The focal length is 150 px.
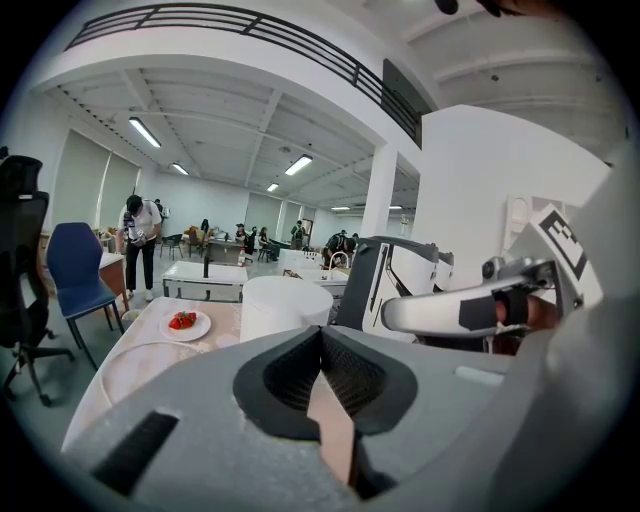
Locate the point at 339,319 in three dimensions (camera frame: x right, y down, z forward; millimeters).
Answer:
(190, 653, 1426)

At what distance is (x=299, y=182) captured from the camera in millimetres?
4762

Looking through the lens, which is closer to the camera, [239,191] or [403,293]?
[403,293]

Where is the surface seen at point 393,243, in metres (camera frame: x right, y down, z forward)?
(0.564, -0.081, 1.096)

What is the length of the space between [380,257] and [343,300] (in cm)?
56.4

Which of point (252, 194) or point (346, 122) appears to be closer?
point (346, 122)

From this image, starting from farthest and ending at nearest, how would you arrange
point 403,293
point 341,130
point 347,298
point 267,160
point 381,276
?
point 267,160
point 341,130
point 347,298
point 381,276
point 403,293

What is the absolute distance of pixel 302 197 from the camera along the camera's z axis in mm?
4914

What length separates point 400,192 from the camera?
3787mm

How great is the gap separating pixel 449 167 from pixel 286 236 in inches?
180.46

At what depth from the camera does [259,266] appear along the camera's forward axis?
4.344 meters

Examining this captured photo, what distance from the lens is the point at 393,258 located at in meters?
1.081

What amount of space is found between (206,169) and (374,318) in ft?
20.758

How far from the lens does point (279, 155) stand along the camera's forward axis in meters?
3.125

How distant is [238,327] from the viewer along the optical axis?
423 millimetres

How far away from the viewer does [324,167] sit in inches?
137.70

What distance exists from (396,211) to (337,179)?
264.5 centimetres
